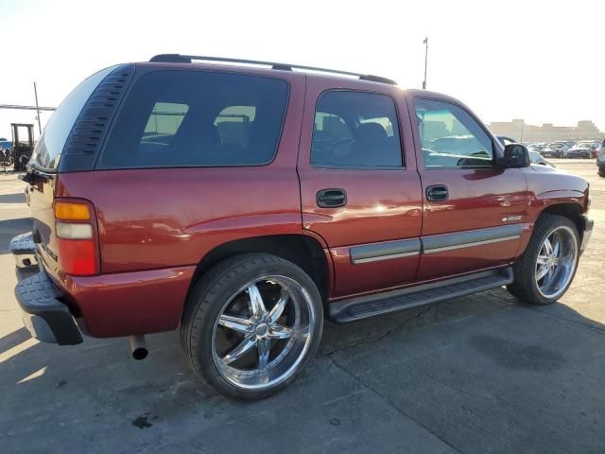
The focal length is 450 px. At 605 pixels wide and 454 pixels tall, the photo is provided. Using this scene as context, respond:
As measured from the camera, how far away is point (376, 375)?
2.92 m

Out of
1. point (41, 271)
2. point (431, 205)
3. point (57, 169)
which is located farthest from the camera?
point (431, 205)

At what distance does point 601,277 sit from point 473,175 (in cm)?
272

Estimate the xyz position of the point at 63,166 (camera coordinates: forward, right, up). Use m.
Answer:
(2.15, -1.14, 0.29)

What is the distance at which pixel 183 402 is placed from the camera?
2.59m

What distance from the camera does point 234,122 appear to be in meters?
2.60

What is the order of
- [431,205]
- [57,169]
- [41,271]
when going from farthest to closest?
[431,205] → [41,271] → [57,169]

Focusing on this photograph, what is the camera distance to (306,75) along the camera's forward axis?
9.36 feet

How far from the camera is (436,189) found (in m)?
3.20

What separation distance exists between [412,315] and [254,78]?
241cm

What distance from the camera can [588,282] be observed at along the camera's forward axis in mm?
4859

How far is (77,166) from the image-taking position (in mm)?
2137

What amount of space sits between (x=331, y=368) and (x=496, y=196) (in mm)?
1891

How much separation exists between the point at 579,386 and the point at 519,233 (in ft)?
4.54

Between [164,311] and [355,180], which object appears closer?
[164,311]

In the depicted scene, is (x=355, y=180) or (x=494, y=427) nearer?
(x=494, y=427)

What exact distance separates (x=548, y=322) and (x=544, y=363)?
858mm

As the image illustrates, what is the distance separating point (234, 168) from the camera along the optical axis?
8.10 ft

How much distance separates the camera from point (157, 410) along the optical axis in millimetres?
2518

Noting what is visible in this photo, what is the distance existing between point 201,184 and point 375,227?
3.90ft

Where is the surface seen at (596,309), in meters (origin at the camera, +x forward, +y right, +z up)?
(4.07, 2.66, -0.75)

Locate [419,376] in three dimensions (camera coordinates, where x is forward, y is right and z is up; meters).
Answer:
(2.90, 0.75, -0.97)
